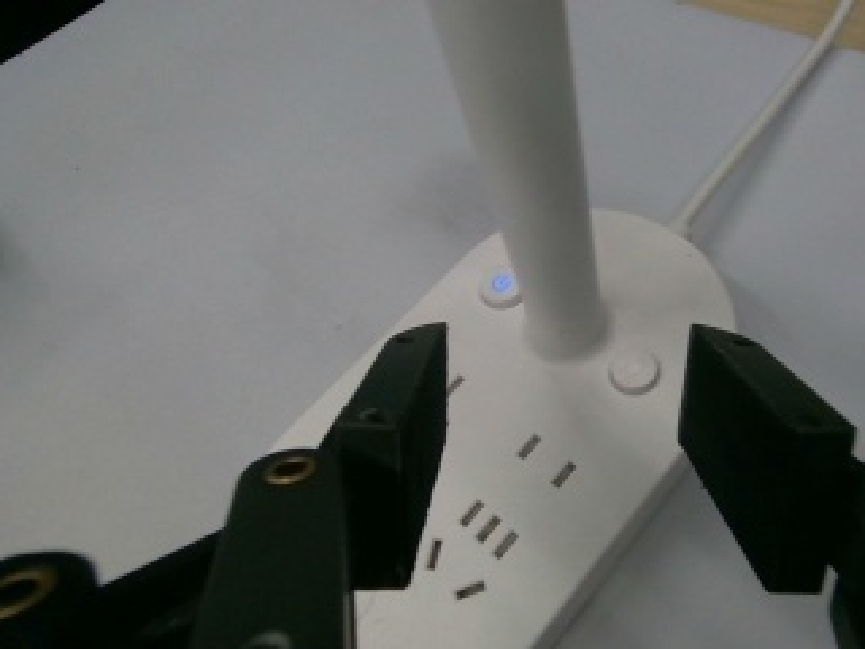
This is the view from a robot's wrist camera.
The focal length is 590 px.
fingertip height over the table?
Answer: about 8.9 centimeters
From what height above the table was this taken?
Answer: about 18.8 centimeters
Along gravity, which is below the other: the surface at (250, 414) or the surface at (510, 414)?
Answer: the surface at (250, 414)
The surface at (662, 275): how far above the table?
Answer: about 3.0 centimeters
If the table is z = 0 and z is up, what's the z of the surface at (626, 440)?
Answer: about 3.0 centimeters
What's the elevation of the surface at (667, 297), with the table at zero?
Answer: about 3.0 centimeters
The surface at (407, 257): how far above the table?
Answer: about 0.0 centimeters
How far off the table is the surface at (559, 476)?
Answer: about 3.0 centimeters
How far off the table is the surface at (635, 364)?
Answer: about 3.2 centimeters
